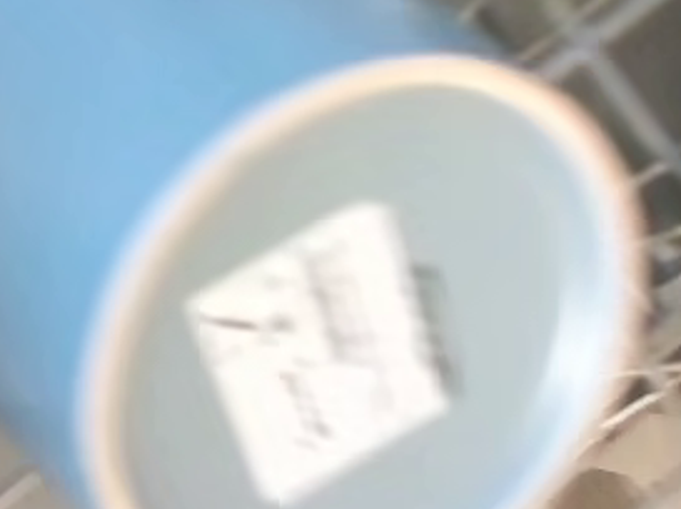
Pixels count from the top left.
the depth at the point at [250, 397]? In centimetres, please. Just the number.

17.2

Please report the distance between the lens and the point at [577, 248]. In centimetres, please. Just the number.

18.4

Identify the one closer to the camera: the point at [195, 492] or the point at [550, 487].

point at [195, 492]

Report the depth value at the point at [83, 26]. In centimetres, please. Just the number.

17.5

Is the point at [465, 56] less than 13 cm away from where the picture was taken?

Nope

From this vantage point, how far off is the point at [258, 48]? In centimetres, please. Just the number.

16.1

